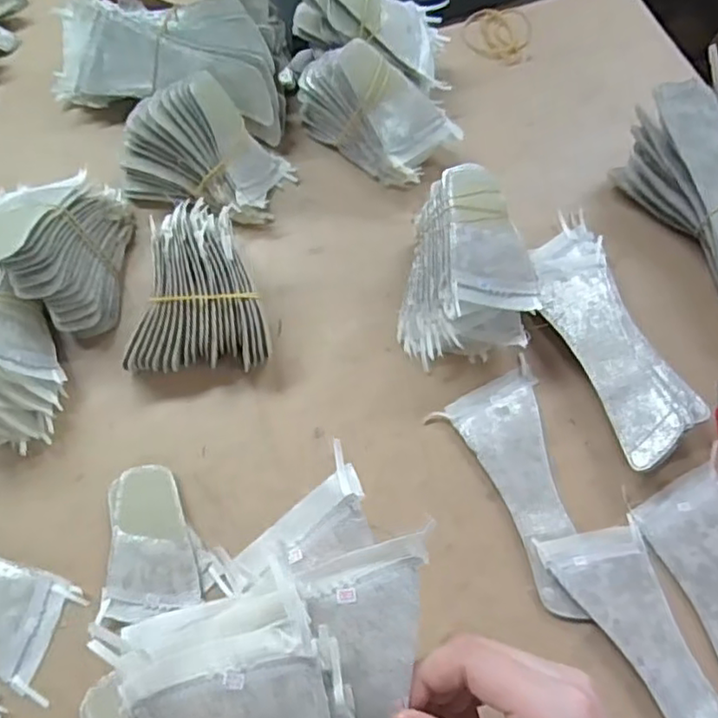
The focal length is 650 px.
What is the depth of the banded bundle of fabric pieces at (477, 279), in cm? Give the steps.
Opposite edges: (468, 164), (469, 357)
Physical size ≈ 13.3 cm
Apparent size = √((469 − 468)² + (357 − 164)²) = 193 px
Depth = focal length × physical size ÷ apparent size = 650 × 13.3 ÷ 193 = 44.8 cm
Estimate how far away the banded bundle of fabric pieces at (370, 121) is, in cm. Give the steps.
Opposite edges: (301, 75), (419, 182)
Physical size ≈ 12.2 cm
Apparent size = √((419 − 301)² + (182 − 75)²) = 159 px
Depth = focal length × physical size ÷ apparent size = 650 × 12.2 ÷ 159 = 49.9 cm
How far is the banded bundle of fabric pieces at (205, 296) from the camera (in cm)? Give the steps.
Opposite edges: (187, 199), (187, 366)
Physical size ≈ 11.4 cm
Apparent size = 366 − 199 = 167 px
Depth = focal length × physical size ÷ apparent size = 650 × 11.4 ÷ 167 = 44.4 cm
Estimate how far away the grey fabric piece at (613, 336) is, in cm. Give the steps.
Opposite edges: (547, 242), (675, 449)
Physical size ≈ 17.0 cm
Apparent size = √((675 − 547)² + (449 − 242)²) = 243 px
Depth = focal length × physical size ÷ apparent size = 650 × 17.0 ÷ 243 = 45.5 cm
